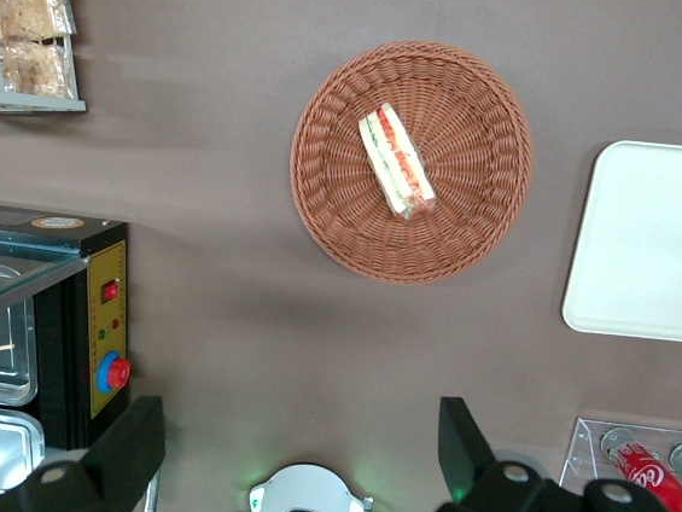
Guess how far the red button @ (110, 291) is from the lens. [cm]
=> 63.0 centimeters from the camera.
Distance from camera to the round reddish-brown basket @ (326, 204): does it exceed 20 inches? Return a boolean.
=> True
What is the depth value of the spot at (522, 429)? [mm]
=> It's about 721 millimeters away.
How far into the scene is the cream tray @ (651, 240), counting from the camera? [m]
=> Approximately 0.631 meters.
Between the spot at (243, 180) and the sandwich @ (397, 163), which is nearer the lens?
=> The sandwich @ (397, 163), I think.
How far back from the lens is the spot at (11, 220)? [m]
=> Approximately 0.605 meters.
